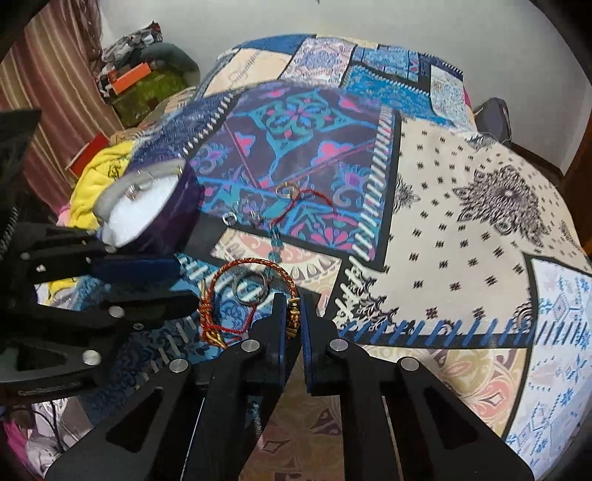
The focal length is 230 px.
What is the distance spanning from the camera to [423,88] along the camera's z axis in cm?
41.6

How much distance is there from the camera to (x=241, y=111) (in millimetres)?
240

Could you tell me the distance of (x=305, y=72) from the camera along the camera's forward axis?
0.459 m

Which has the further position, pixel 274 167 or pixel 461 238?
pixel 274 167

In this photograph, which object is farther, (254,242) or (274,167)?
(274,167)

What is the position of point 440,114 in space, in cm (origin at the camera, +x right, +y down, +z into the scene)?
(34.5, -29.4, 36.9)

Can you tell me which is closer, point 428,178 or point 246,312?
point 246,312

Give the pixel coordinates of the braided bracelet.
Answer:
(255,268)

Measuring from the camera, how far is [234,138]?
0.223 meters

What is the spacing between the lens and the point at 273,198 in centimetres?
18.1

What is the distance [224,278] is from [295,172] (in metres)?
0.108

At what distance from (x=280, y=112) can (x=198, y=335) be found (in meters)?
0.226

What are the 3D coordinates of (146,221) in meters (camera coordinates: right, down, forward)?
(-0.104, -0.017, 0.144)

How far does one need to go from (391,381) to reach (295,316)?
65 mm

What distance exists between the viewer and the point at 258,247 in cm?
15.4

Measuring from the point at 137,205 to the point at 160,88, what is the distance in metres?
1.643

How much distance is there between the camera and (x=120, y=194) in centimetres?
16.9

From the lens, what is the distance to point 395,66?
16.82 inches
